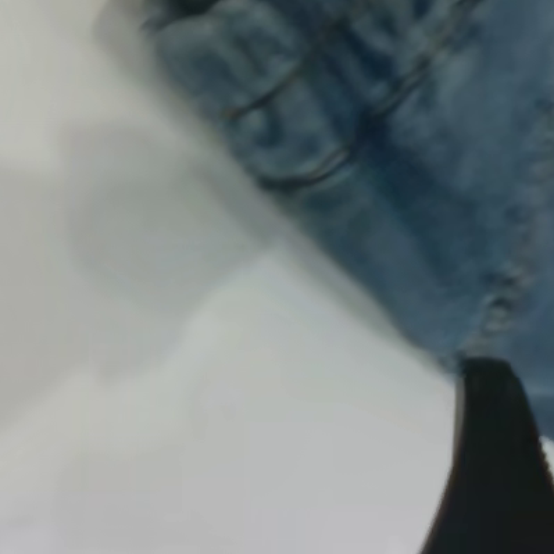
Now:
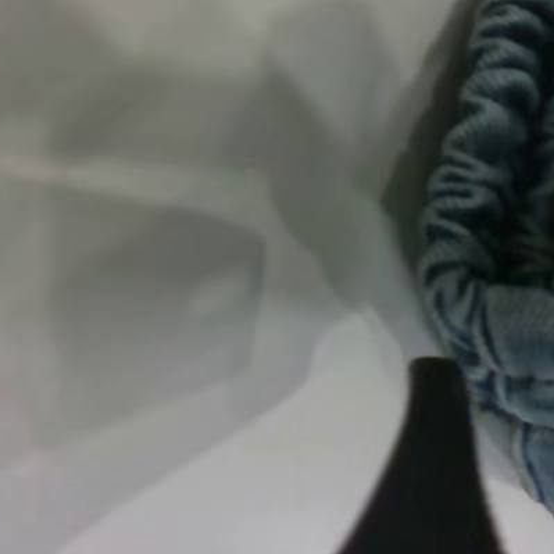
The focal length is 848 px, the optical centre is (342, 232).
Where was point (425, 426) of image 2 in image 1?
on the gripper
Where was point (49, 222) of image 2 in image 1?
out of view
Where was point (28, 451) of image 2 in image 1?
out of view
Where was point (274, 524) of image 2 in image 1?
[108, 288]
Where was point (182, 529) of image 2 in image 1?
[9, 256]
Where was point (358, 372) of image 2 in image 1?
[166, 170]
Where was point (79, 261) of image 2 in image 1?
out of view
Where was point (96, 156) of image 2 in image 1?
out of view
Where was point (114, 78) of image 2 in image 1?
out of view
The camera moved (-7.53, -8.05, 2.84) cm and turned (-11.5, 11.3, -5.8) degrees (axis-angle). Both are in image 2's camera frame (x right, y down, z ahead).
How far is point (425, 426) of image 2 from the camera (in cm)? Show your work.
In image 1: it moves with the camera, so can't triangulate
Depth by eye ~ 10.3 cm
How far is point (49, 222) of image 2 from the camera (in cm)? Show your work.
In image 1: out of view, so can't triangulate
Depth by eye ~ 8.8 cm
